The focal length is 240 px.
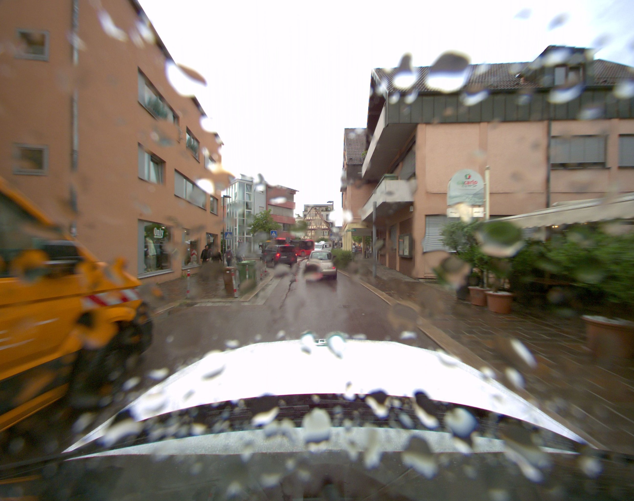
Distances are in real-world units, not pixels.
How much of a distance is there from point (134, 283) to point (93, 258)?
431 millimetres

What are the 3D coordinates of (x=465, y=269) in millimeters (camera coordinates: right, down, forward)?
(4229, 597, 6971)

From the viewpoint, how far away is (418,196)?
1093 centimetres

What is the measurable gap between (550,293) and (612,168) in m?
9.35

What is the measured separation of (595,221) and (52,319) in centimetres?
652

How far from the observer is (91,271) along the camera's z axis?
231 cm

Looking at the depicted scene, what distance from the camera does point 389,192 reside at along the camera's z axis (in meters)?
11.4

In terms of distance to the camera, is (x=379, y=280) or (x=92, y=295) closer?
(x=92, y=295)

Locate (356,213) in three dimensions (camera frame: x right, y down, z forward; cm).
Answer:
(300, -299, 2032)

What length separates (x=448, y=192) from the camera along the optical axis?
760 centimetres

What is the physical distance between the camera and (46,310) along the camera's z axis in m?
1.90

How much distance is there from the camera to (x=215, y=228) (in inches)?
737

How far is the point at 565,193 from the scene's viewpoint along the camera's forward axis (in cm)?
1059

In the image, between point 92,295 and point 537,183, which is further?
point 537,183

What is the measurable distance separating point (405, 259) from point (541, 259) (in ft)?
28.4

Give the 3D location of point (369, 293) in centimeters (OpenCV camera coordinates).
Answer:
(167, 153, 822)

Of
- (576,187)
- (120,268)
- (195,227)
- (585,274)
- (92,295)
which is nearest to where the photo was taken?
(92,295)

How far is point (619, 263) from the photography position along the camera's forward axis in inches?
113

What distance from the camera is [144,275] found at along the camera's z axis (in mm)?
2695

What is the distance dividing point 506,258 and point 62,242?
713 centimetres

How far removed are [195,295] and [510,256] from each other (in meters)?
8.87

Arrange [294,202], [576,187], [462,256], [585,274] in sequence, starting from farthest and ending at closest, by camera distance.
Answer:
[294,202]
[576,187]
[462,256]
[585,274]

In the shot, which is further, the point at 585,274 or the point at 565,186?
the point at 565,186
